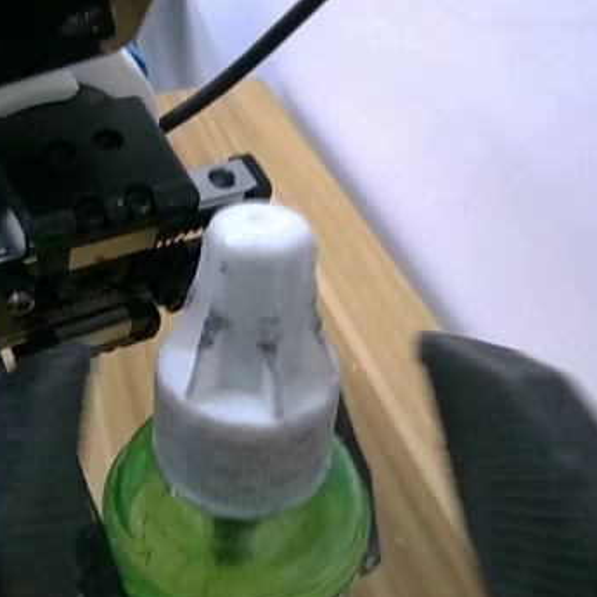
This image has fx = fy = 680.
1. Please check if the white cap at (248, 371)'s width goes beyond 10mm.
Yes.
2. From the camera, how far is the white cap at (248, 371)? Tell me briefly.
From the lens, the white cap at (248, 371) is about 84mm away.
